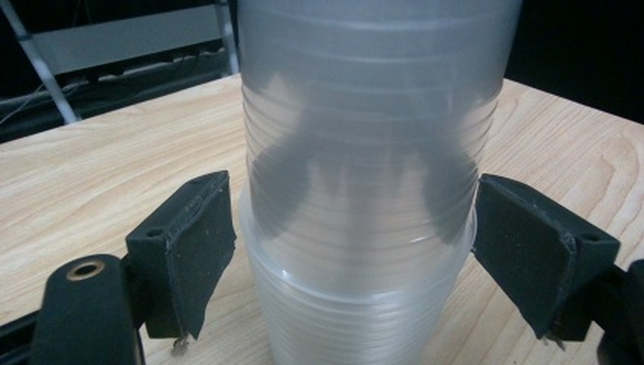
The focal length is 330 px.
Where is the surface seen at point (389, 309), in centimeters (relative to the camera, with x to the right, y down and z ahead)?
(1.8, 3.3, 8.6)

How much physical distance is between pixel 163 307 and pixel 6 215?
0.791 feet

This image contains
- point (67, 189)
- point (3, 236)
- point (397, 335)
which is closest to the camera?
point (397, 335)

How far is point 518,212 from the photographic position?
0.267 feet

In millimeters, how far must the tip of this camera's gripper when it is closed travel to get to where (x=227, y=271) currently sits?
110

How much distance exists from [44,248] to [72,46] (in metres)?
1.42

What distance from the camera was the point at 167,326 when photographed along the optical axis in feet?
0.22

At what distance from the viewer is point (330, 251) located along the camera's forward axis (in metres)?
0.08

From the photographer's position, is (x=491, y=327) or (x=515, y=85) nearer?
(x=491, y=327)

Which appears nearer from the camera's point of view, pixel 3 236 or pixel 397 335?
pixel 397 335

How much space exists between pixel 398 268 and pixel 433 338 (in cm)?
10.4

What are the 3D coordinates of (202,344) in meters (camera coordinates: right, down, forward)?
(-0.058, 0.079, 0.160)

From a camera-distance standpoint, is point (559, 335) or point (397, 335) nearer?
point (559, 335)

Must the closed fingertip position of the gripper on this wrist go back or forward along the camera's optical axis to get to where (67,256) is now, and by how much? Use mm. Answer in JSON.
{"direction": "forward", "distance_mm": 85}

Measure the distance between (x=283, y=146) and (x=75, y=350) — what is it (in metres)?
0.05

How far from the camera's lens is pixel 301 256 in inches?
2.87

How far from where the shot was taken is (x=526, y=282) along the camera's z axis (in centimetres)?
8.0

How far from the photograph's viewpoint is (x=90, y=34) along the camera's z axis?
1257 millimetres

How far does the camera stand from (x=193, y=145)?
28.6cm

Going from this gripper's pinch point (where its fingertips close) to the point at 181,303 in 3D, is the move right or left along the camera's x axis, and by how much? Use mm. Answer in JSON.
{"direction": "left", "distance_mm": 39}

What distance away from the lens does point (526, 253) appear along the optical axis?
0.08 m

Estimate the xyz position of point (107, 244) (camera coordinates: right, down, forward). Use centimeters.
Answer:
(-13.4, 3.8, 20.5)

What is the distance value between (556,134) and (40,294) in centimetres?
40.6

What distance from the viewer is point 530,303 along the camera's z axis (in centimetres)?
7.8

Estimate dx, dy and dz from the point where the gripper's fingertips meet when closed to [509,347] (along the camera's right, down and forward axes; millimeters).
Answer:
(81, 72, 44)

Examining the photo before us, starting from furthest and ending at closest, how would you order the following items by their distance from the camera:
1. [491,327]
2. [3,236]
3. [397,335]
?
[3,236] > [491,327] > [397,335]
